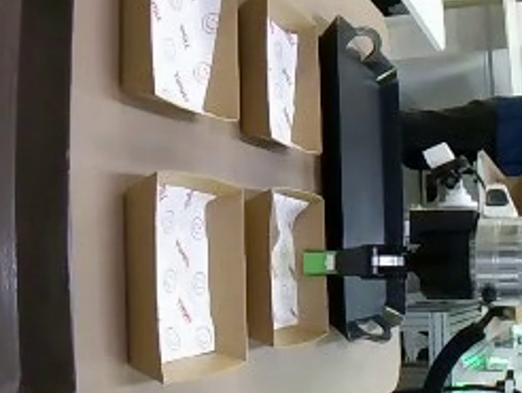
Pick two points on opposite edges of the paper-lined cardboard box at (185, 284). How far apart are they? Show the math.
Real span: about 15.5 cm
Opposite edges: (183, 174), (188, 378)
Span in pixels = sqrt((188 - 183)^2 + (378 - 174)^2) = 204 px
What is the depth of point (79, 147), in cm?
45.9
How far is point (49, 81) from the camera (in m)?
0.402
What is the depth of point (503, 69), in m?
3.875
